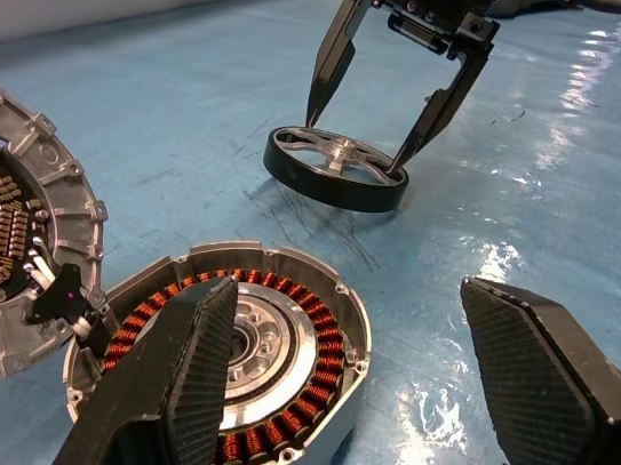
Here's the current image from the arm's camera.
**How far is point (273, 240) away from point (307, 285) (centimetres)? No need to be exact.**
around 7 centimetres

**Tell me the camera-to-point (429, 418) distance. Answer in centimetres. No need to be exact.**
around 16 centimetres

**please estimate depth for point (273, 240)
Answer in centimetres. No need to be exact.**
around 24 centimetres

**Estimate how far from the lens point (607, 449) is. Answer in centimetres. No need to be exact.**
around 6 centimetres

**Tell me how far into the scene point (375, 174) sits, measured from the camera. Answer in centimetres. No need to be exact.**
around 26 centimetres

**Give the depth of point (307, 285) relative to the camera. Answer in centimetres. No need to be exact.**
around 17 centimetres

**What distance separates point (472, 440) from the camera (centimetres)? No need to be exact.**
around 15 centimetres

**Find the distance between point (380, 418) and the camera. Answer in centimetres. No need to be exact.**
around 16 centimetres

